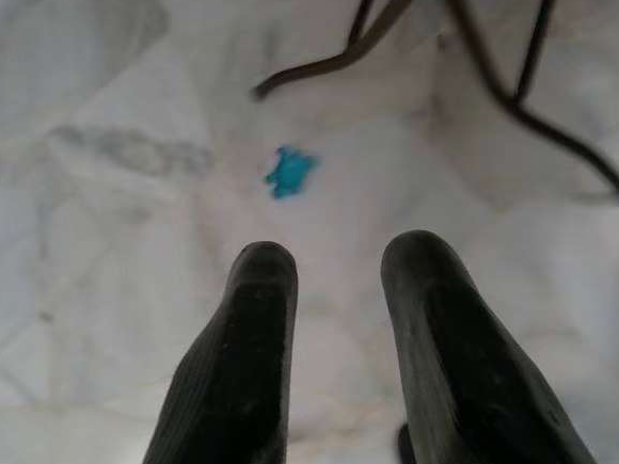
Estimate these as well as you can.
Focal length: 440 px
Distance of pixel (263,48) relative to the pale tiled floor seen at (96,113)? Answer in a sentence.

The distance is about 369 mm.

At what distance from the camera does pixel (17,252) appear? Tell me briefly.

About 885 mm from the camera.

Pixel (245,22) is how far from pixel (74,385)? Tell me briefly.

Best guess: 769 mm.

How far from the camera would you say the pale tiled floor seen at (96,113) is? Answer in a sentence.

Its depth is about 916 mm.

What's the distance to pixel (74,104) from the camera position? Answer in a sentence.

It's about 936 mm away.

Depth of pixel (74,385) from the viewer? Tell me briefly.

About 806 mm from the camera.

